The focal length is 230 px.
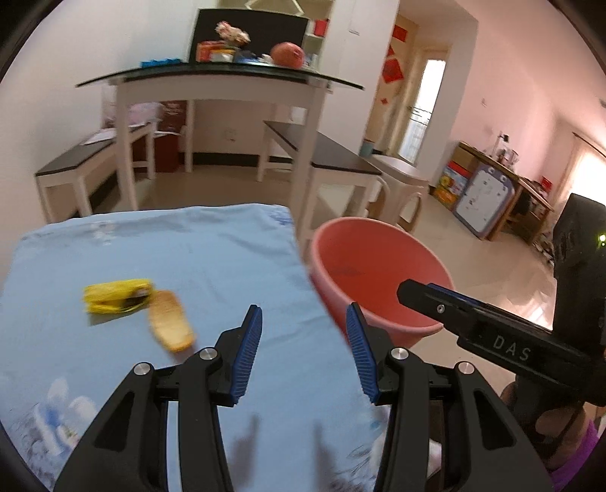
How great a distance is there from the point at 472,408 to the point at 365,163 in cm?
100.6

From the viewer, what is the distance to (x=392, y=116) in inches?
111.98

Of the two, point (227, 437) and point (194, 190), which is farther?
point (194, 190)

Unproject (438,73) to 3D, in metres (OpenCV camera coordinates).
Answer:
(1.806, -2.361, 2.044)

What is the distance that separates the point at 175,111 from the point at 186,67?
1.12 m

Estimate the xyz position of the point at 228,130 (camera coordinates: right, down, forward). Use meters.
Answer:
(-0.597, -0.941, 1.603)

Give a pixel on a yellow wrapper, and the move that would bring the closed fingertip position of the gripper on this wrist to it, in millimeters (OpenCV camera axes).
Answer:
(117, 301), offset (-203, 22, 60)

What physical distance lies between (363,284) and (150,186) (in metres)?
1.54

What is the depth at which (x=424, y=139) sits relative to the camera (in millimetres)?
2307

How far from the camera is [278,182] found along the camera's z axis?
1.68 m

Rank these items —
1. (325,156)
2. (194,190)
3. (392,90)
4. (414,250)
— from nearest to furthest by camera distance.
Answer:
(414,250), (325,156), (194,190), (392,90)

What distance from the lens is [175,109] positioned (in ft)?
4.06

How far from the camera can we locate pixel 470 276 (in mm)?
1316

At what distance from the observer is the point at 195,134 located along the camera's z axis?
1.54m

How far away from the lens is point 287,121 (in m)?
1.56

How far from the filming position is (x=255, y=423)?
0.15m

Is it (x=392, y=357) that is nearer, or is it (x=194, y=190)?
(x=392, y=357)

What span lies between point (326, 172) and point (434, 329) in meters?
0.69
